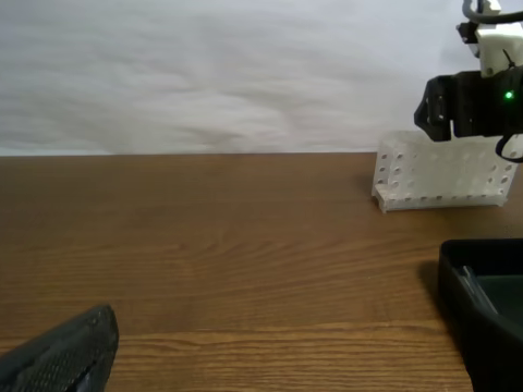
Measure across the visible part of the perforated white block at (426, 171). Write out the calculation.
Actual span ≈ 18.1 cm
Edges: (375, 171), (515, 171)
Span in the image = 515 - 375 = 140 px
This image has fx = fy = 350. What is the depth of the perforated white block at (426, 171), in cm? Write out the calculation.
Depth = focal length * actual span / span in the image = 350 * 18.1 / 140 = 45.3 cm
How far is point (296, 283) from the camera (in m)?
0.352
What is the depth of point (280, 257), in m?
0.386
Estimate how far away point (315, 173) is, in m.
0.566
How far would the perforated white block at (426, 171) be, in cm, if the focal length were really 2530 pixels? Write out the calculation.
Depth = focal length * actual span / span in the image = 2530 * 18.1 / 140 = 327.1 cm
